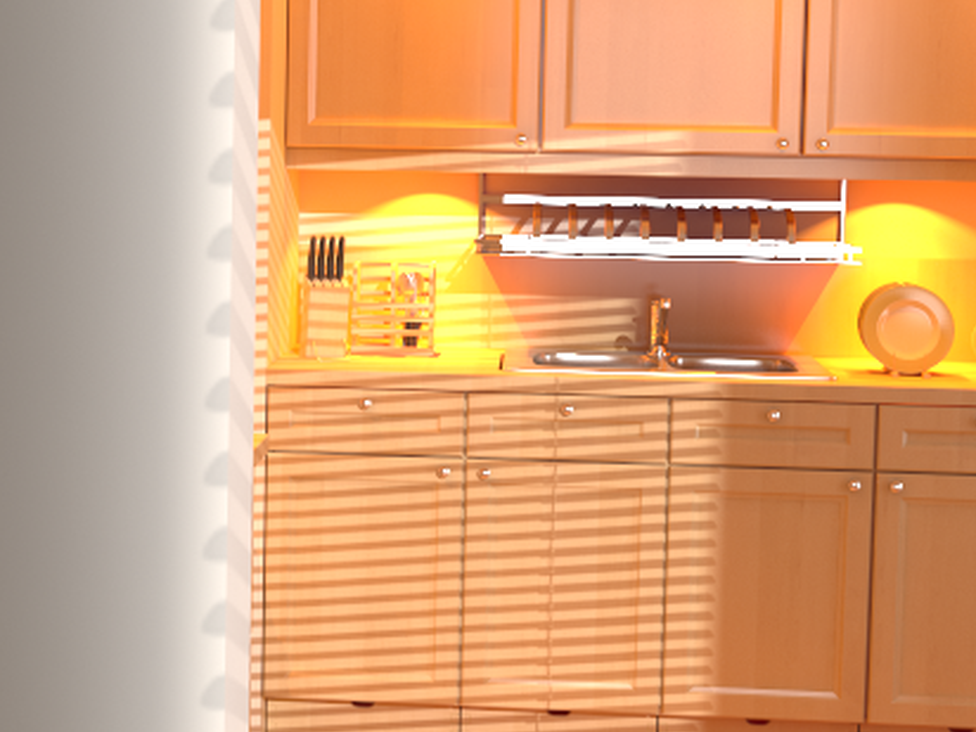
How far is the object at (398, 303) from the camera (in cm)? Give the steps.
Opposite edges: (392, 263), (392, 356)
Physical size ~ 22.6 cm
Size in the image = 356 - 263 = 93 px
Focal length ~ 2100 px
Depth = focal length * physical size / size in the image = 2100 * 22.6 / 93 = 510.3 cm
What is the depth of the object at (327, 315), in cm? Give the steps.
Opposite edges: (325, 280), (325, 359)
Physical size ~ 18.7 cm
Size in the image = 359 - 280 = 79 px
Depth = focal length * physical size / size in the image = 2100 * 18.7 / 79 = 497.1 cm
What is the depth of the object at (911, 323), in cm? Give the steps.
Opposite edges: (858, 328), (953, 328)
Physical size ~ 22.0 cm
Size in the image = 953 - 858 = 95 px
Depth = focal length * physical size / size in the image = 2100 * 22.0 / 95 = 486.3 cm
